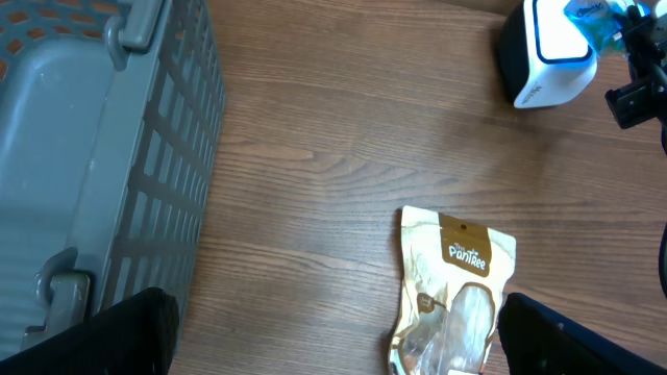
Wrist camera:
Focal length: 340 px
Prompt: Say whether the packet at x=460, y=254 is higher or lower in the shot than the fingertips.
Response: Higher

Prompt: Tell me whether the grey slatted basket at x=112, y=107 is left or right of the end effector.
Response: Left

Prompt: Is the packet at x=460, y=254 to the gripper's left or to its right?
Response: Right

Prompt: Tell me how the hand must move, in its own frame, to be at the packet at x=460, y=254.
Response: Right 13.9 cm; down 15.9 cm; forward 23.4 cm

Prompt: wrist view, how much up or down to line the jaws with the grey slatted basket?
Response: Up 3.7 cm

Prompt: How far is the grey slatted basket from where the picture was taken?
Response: 15.7 cm

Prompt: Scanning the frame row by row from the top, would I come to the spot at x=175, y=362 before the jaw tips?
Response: No

